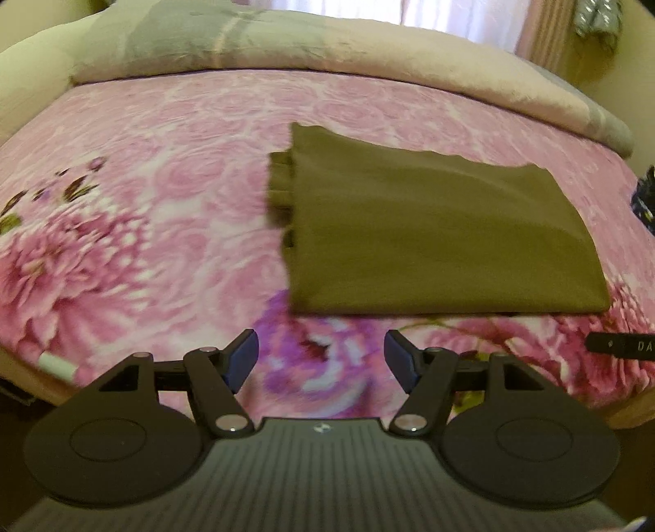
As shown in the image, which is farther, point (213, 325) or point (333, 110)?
point (333, 110)

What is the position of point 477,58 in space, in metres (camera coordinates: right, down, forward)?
(0.443, -0.584, 0.644)

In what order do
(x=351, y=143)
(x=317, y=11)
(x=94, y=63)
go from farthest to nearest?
(x=317, y=11)
(x=94, y=63)
(x=351, y=143)

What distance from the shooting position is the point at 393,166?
313 mm

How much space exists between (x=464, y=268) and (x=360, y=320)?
0.336ft

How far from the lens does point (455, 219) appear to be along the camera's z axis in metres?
0.267

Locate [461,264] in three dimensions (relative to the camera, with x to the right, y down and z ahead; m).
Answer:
(0.120, 0.000, 0.245)

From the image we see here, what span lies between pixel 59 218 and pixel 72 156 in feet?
0.584

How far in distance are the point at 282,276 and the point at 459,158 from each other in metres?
0.285

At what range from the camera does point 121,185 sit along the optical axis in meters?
0.310

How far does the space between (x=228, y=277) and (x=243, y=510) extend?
21.3 cm

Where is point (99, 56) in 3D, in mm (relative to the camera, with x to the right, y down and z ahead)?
(-641, -602, 556)

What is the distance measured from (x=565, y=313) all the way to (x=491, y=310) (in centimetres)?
10.4

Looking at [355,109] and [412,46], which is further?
[412,46]

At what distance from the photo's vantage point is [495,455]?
4.5 cm

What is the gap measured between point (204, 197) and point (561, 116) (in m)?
0.951

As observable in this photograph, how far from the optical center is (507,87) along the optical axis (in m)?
0.597

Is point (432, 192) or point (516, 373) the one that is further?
point (432, 192)

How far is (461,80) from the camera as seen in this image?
23.72 inches

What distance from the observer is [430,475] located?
4.4 cm

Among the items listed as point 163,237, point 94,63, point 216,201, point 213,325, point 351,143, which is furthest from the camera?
point 94,63

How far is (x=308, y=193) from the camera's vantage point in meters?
0.263

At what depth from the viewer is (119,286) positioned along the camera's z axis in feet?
0.729
